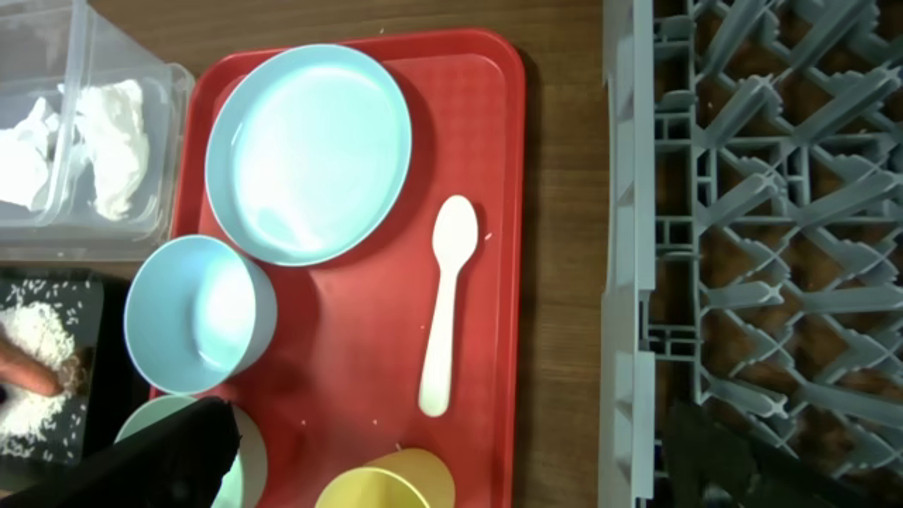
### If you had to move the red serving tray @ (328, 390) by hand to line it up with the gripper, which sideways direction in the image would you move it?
right

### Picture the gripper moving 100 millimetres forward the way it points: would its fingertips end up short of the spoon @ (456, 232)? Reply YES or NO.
YES.

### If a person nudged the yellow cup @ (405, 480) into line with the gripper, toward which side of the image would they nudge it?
right

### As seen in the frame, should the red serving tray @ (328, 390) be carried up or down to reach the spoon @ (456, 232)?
up

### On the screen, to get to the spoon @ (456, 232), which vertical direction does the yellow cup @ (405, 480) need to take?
up

